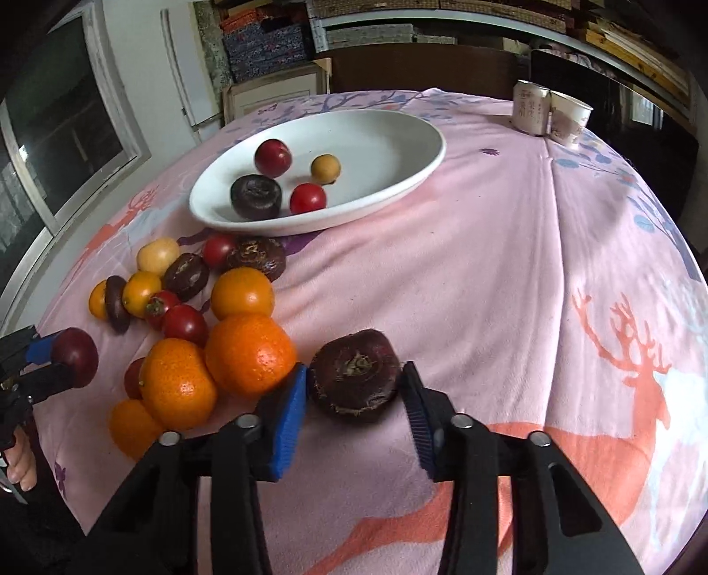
Question: Depth comparison between the point at x=204, y=308 and the point at x=359, y=149: which is farther?
Answer: the point at x=359, y=149

Question: quick q: the point at x=230, y=104 farther from cam than the point at x=379, y=409?
Answer: yes

Question: Next: depth of the point at x=330, y=185 minus depth of the point at x=309, y=372. Measure in cm.
Answer: 11.8 centimeters

Question: Depth estimate for the point at x=359, y=506, please. Measure in cm.
Answer: 9.0 centimeters

Question: Can you estimate how far the point at x=330, y=185 is from the point at x=359, y=149, in cm?
Answer: 8.5 centimeters

